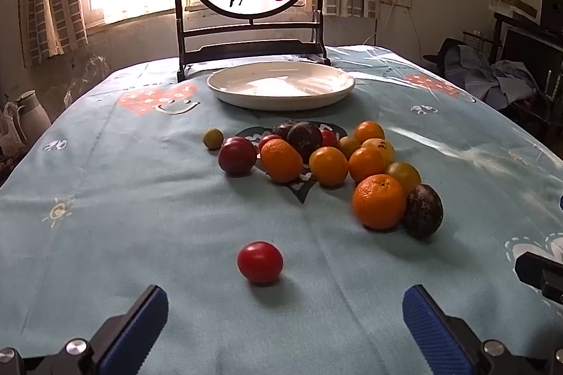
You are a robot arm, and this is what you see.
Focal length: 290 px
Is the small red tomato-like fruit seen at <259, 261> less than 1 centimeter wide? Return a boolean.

false

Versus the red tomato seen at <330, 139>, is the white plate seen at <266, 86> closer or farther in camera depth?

farther

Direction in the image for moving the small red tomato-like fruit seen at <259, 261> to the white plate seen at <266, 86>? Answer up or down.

up

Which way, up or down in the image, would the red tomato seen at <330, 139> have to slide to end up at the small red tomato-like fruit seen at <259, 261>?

down

